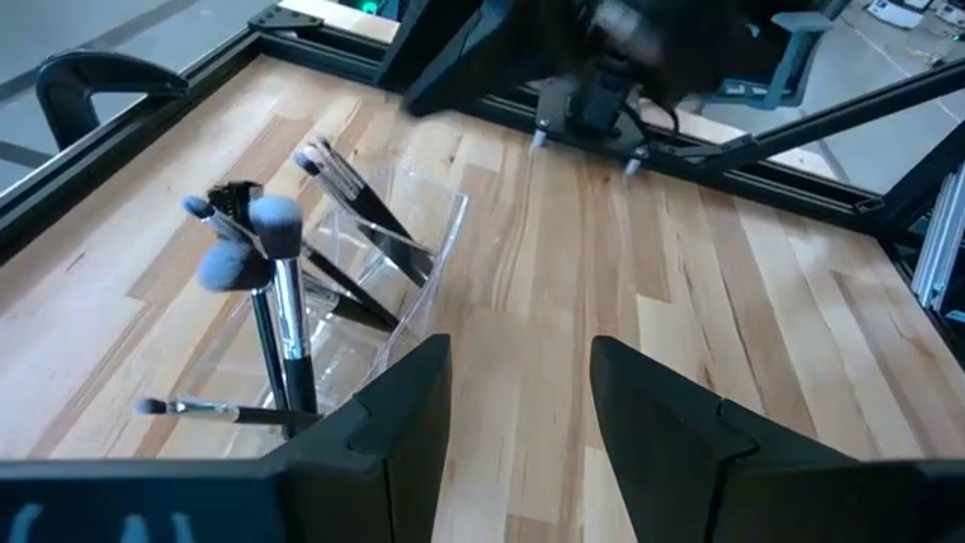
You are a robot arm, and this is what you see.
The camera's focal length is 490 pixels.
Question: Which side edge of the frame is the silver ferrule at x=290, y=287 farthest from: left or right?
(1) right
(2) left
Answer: (1) right

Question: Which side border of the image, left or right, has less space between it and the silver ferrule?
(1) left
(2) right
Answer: (1) left

